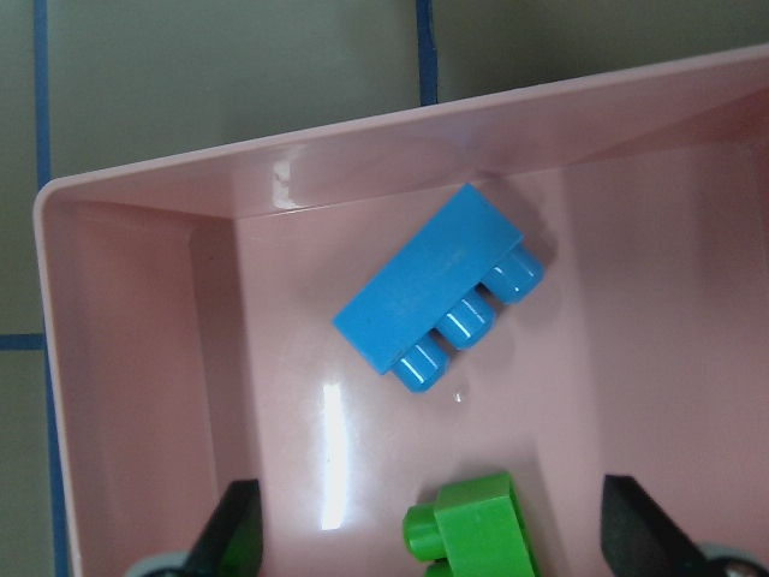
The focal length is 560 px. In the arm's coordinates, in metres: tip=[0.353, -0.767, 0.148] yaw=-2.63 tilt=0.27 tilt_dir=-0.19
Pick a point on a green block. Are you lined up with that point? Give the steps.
Green block: at (474, 529)
Where the gripper would land: (465, 410)
Error right in the image ≈ 0.005 m
Error up in the image ≈ -0.052 m
Image right, in the arm's axes = (cos(yaw), sin(yaw)) = (cos(-2.63), sin(-2.63)) = (-0.872, -0.490)
Image up, in the arm's axes = (-sin(yaw), cos(yaw)) = (0.490, -0.872)
Move = error right · image right + error up · image up = 0.005 · (-0.872, -0.490) + (-0.052) · (0.490, -0.872) = (-0.030, 0.043) m
New position = tip + move = (0.353, -0.767) + (-0.030, 0.043) = (0.323, -0.724) m
Length of the move = √((-0.030)² + 0.043²) = 0.052 m
Lined up (within 0.02 m)? 0.052 ≥ 0.02, so no
